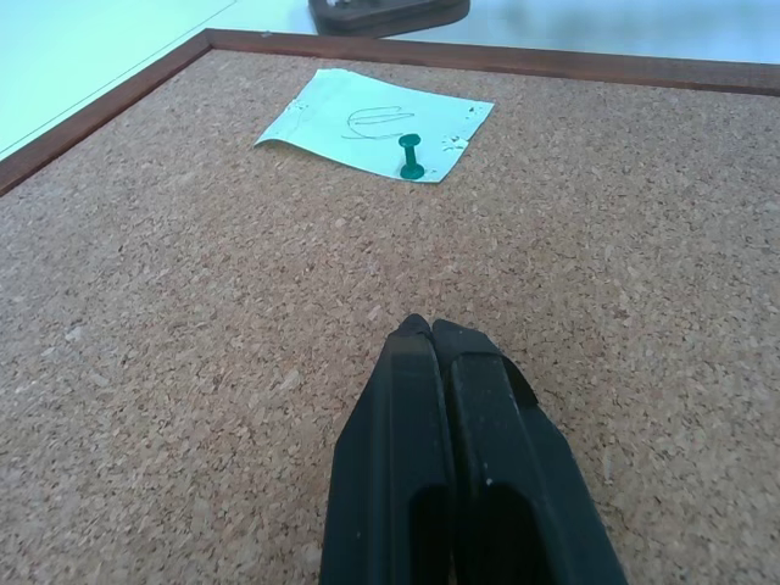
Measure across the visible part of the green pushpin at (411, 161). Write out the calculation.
Real span ≈ 1.4 cm
Endpoints: (411, 134), (412, 179)
Span in the image = √((412 − 411)² + (179 − 134)²) = 45 px
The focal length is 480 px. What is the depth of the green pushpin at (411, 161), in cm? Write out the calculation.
Depth = focal length × real span ÷ span in the image = 480 × 1.4 ÷ 45 = 14.9 cm
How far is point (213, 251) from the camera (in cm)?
13.8
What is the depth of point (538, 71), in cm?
18.6
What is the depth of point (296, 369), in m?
0.108
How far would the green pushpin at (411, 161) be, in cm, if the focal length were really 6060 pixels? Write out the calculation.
Depth = focal length × real span ÷ span in the image = 6060 × 1.4 ÷ 45 = 188.5 cm
